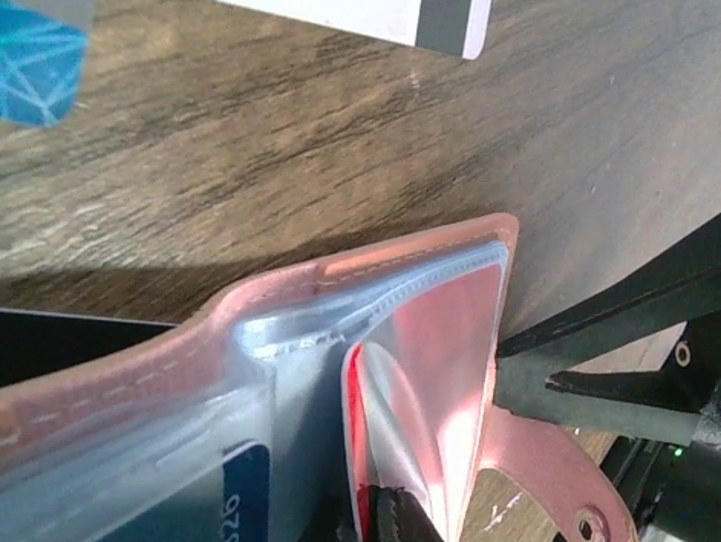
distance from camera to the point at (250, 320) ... 71 millimeters.
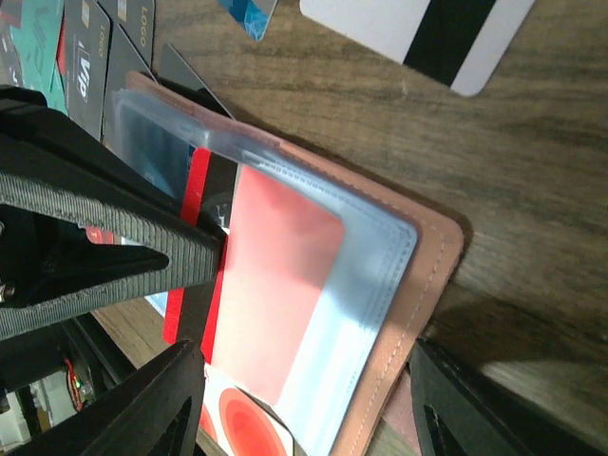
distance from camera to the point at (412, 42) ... 78 millimeters.
